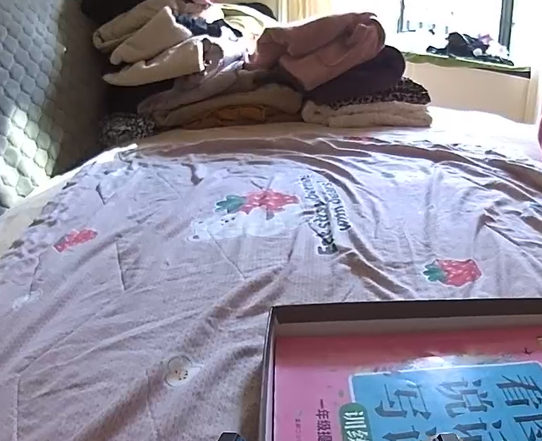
Input: Looking at this photo, what's the depth of the surface at (464,188) in inches? Digits only.
Output: 26.4
Input: How far into the scene is the surface at (234,65), counting from the camera in inches? Digits only.
Output: 51.4
Input: What distance separates the surface at (368,82) from the camera in inches? Digits only.
Output: 47.1
Input: Check whether the distance from the camera to the surface at (242,404) is below 5 inches.
Output: no
Input: How far apart, point to point, are the surface at (331,205) and the surface at (242,404) in inches? Digits only.
Output: 14.7
